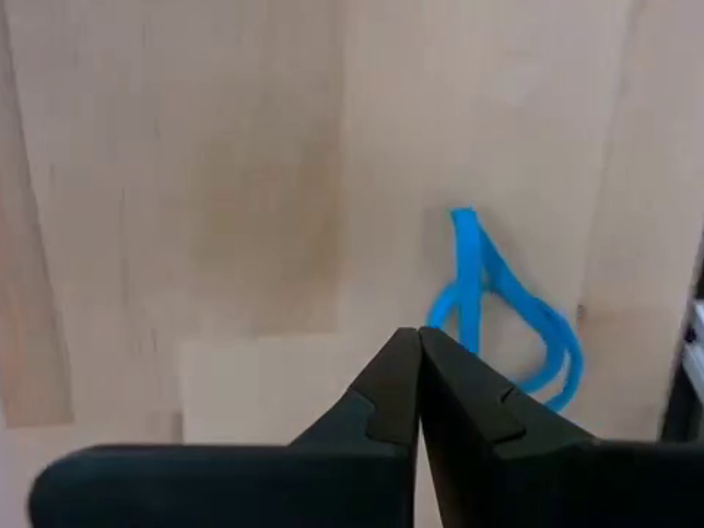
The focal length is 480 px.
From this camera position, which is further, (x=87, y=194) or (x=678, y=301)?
(x=678, y=301)

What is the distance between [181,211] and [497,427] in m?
0.102

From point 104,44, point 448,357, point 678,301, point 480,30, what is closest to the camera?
point 448,357

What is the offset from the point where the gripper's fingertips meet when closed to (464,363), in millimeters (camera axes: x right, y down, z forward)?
(4, -2, -24)

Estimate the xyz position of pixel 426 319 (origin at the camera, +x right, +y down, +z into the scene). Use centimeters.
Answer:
(2.5, 1.8, 15.9)

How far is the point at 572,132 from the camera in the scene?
15.4 centimetres

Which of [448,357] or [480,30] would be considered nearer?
[448,357]

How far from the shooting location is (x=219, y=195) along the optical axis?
0.434ft

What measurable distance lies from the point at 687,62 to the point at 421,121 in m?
0.101

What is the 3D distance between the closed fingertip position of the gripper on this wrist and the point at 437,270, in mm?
51

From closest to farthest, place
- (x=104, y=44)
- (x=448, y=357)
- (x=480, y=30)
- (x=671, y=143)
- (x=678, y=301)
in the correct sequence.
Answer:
1. (x=448, y=357)
2. (x=104, y=44)
3. (x=480, y=30)
4. (x=671, y=143)
5. (x=678, y=301)

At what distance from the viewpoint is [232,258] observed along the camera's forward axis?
0.452ft

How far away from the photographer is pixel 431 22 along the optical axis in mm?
134

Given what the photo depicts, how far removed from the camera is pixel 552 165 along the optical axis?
0.155 metres

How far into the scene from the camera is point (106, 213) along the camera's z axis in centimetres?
12.7

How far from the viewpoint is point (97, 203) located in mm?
126

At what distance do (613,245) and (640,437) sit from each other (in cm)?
9.4

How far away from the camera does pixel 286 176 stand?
136mm

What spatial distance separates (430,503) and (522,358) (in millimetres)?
66

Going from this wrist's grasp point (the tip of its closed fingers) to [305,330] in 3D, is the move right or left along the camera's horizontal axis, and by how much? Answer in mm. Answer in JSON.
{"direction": "left", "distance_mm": 30}

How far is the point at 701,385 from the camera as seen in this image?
17.4 cm

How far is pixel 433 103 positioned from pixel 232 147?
0.195 ft

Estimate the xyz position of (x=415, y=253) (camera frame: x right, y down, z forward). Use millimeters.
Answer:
(21, -4, 151)

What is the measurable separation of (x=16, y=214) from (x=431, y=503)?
0.165m

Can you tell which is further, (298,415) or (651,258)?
(651,258)

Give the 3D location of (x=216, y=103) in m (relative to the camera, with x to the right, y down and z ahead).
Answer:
(-0.035, -0.042, 0.126)

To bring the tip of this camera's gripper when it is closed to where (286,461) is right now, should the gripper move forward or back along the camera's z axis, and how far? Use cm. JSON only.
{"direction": "back", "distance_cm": 7.4}
